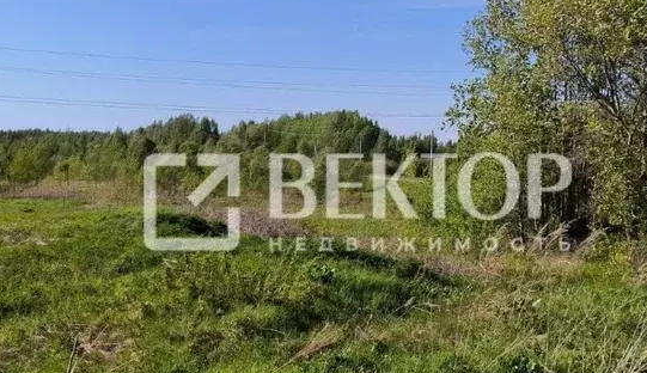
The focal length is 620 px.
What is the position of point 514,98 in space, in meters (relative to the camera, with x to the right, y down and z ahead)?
(3.68, -1.68, 11.82)

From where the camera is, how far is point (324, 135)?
36980mm

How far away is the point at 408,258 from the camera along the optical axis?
983 cm

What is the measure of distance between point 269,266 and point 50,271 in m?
2.89

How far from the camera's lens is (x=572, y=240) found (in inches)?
492

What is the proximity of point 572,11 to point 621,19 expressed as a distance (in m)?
0.83

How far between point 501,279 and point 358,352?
3.72 metres

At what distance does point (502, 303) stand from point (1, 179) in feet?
90.6

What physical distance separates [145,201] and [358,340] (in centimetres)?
1356

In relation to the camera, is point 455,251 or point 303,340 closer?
point 303,340

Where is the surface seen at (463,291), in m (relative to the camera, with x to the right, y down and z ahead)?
(1.81, 1.35, 7.93)

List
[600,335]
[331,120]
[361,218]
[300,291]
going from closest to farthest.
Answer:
[600,335]
[300,291]
[361,218]
[331,120]

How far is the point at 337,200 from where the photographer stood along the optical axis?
19.2m

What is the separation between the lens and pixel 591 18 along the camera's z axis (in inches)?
415

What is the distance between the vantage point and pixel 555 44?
1114 centimetres

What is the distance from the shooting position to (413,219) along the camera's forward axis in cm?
1389

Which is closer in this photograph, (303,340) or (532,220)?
(303,340)

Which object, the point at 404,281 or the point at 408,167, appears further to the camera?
the point at 408,167

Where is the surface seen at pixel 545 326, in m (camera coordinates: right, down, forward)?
(2.25, 1.42, 6.15)

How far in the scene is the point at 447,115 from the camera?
13.5 metres

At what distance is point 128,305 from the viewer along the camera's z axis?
7.18 m

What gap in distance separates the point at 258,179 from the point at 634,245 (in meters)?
14.1

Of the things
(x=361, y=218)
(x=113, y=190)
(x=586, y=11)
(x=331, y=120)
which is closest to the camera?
(x=586, y=11)
